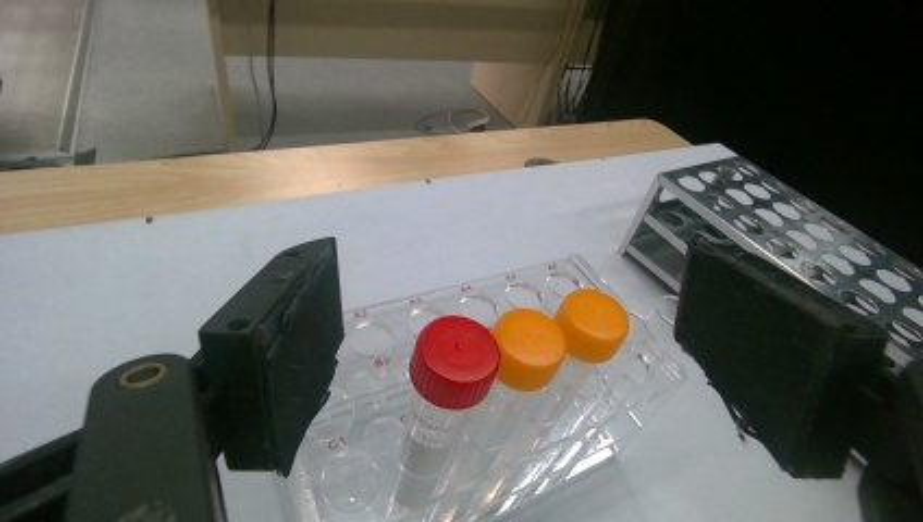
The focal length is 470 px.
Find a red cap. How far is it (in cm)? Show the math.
Position in the image: (456, 353)
Edge pixels: (441, 404), (469, 320)
Size in pixels = sqrt((469 - 441)^2 + (404 - 320)^2) = 89 px
Physical size: about 2.2 cm
Depth = focal length * physical size / size in pixels = 470 * 2.2 / 89 = 11.6 cm
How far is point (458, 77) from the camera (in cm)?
238.6
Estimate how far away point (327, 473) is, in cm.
14.2
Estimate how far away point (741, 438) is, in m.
0.26
